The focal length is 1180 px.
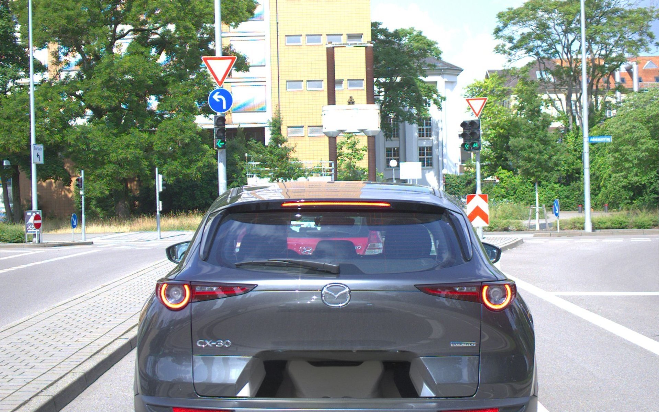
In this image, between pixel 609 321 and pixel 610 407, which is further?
pixel 609 321

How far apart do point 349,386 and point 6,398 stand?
12.0 ft

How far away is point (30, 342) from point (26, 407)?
128 inches

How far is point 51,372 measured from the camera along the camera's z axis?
8875mm

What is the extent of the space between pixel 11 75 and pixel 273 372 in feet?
204

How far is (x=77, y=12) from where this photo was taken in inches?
2520

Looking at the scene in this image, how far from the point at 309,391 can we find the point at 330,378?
0.31m

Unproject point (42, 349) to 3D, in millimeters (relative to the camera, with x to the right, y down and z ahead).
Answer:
(-2506, 1286, 10339)

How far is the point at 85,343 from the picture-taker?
34.8ft

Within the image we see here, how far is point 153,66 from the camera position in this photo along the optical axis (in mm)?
65865

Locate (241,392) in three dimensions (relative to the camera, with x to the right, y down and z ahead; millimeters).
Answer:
(-343, 758, 4710)

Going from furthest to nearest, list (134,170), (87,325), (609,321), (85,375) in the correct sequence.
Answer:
(134,170) → (609,321) → (87,325) → (85,375)

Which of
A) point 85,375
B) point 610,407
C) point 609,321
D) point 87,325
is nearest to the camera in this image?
point 610,407

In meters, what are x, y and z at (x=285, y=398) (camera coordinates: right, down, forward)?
(-0.17, 0.81, 4.89)

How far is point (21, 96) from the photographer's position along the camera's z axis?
63.5 m

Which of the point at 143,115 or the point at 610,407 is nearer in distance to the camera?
the point at 610,407

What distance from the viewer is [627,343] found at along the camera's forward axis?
11.6 metres

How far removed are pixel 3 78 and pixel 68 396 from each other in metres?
58.9

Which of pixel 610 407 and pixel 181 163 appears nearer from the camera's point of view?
pixel 610 407

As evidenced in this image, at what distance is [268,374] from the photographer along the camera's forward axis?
4.65m

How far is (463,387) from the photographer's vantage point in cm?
473

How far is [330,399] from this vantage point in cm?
491

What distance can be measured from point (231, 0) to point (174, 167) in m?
10.5
